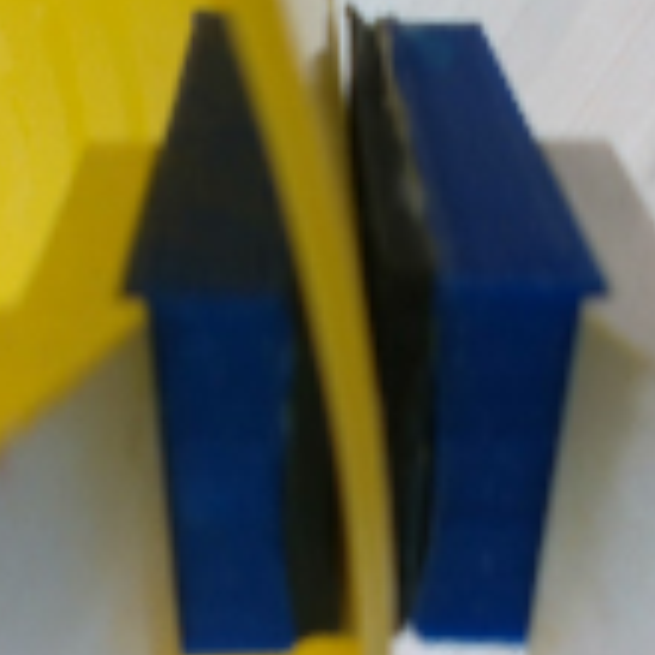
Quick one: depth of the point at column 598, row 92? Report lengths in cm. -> That's 17.7 centimeters.
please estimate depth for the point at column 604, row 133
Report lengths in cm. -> Around 18.1 centimeters.
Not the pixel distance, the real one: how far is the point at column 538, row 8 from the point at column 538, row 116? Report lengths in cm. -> About 1.9 centimeters, straight-line.
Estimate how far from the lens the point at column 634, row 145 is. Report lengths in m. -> It's roughly 0.183 meters from the lens.
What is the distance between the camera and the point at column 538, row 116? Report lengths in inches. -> The camera is 7.1 inches from the point at column 538, row 116.
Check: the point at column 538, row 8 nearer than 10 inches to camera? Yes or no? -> Yes.
